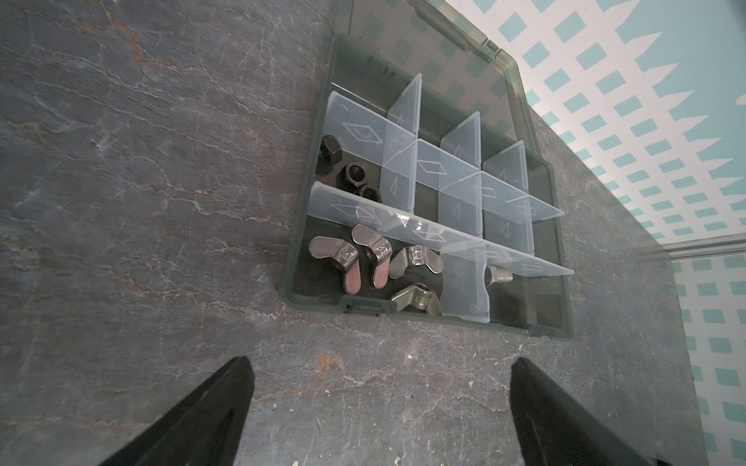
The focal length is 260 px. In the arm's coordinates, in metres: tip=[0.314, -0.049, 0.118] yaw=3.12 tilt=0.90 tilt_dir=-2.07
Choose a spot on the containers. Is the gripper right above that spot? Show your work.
Containers: pixel (405, 169)
Going straight down, the gripper lands at: (296, 345)
Offset right in the picture ≈ 0.062 m
Offset up in the picture ≈ 0.123 m
Picture right, in the arm's axes = (cos(yaw), sin(yaw)) = (cos(3.12), sin(3.12)) = (-1.000, 0.022)
Picture up, in the arm's axes = (-sin(yaw), cos(yaw)) = (-0.022, -1.000)
Move = offset right × picture right + offset up × picture up = 0.062 × (-1.000, 0.022) + 0.123 × (-0.022, -1.000) = (-0.065, -0.122) m
Target = tip + move = (0.314, -0.049) + (-0.065, -0.122) = (0.249, -0.171) m
Distance to move = √((-0.065)² + (-0.122)²) = 0.138 m
Lined up (within 0.02 m)? 0.138 ≥ 0.02, so no
